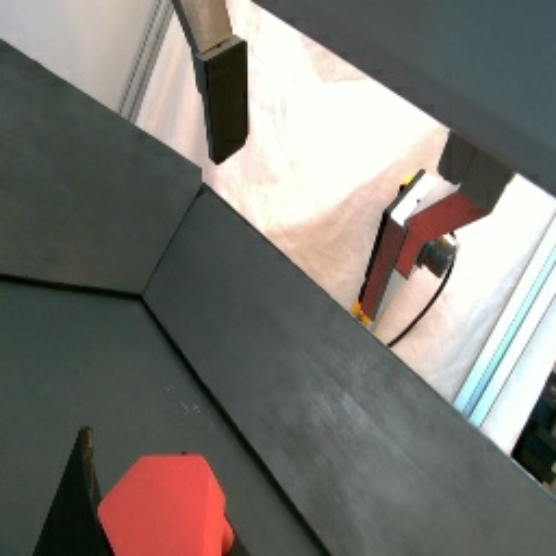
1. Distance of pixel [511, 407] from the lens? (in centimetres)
44.9
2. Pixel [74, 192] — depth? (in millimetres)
436
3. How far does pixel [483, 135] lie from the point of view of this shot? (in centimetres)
6.4
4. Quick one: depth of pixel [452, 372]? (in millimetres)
497
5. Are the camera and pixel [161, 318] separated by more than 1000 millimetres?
nope
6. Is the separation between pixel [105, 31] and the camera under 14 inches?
nope
